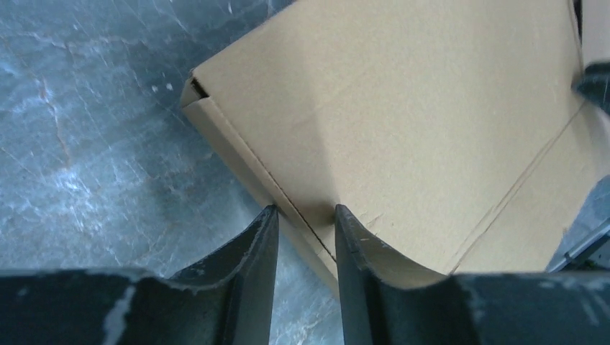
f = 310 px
Prompt: What distance is the spot at pixel [342, 164] from the camera at in centimeters? Just the number.
Response: 14.5

Prompt: How far away from the viewer does the spot at pixel [1, 173] sit in centimeters? Just the number.
Response: 13.6

Prompt: Which of these is closer to the viewer: the spot at pixel [71, 35] or the spot at pixel [266, 16]?
Response: spot at pixel [71, 35]

Prompt: What's the difference between how far the spot at pixel [516, 106] is and how far the spot at pixel [265, 155] is from the camera in centimeters? Just the number.
Response: 7.9

Prompt: How far does the camera sit from the spot at pixel [217, 202] in centimeters? Just the number.
Response: 18.3

Prompt: Give an estimate of the distance between the spot at pixel [217, 202] and the spot at pixel [265, 155]. Use centimeters. Just the number.
Response: 7.1

